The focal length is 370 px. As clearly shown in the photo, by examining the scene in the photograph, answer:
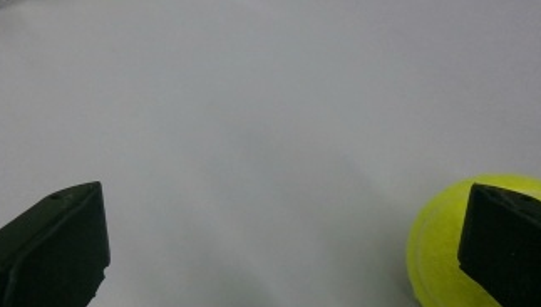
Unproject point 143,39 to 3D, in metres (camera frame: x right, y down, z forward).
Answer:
(-0.084, -0.075, 0.239)

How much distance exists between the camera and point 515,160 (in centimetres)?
20.5

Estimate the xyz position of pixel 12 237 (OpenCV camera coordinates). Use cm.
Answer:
(-4.5, 1.5, 6.0)

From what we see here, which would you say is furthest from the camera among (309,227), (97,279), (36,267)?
(309,227)

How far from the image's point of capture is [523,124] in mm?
219

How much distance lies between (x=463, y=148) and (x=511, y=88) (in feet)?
0.208

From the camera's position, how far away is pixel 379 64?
9.40 inches

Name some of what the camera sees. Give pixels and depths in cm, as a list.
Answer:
- ball (437, 265): 12.6 cm

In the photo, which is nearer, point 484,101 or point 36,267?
point 36,267

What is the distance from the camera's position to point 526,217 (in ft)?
0.249

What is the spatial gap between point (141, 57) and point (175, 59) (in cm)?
2.1

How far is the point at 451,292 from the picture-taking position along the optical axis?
12.2cm

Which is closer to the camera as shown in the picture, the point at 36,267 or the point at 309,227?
the point at 36,267

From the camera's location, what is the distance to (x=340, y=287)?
0.161m

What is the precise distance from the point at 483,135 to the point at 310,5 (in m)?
0.143

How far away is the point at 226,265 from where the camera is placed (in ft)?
0.535

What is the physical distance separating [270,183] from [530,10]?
0.789ft

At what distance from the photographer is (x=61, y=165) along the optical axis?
0.185m
